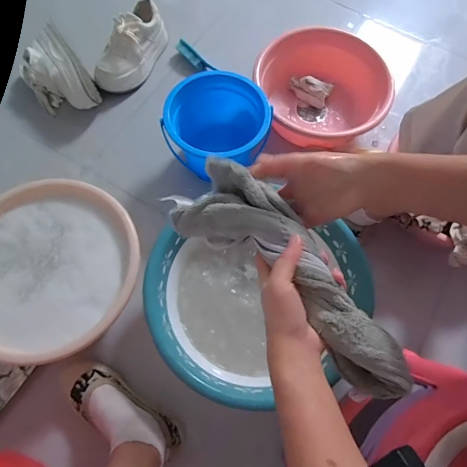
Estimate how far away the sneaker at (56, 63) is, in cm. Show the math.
Edges: (42, 30), (97, 106)
Actual span across the view: about 21.8 cm
Apparent span = sqrt((97 - 42)^2 + (106 - 30)^2) = 94 px
Focal length: about 360 px
Distance from the camera = focal length * actual span / apparent span = 360 * 21.8 / 94 = 83.5 cm
